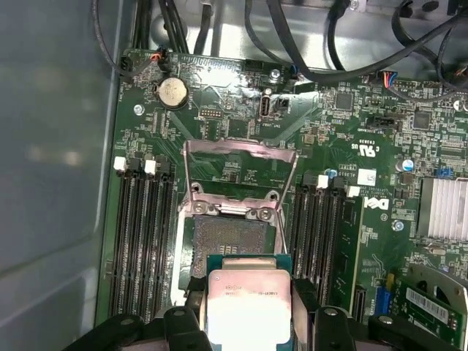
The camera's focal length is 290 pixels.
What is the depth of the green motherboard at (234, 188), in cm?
21.3
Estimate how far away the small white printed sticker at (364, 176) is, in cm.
20.9
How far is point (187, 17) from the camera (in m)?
0.23
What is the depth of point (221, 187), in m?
0.21
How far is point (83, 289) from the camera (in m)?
0.20
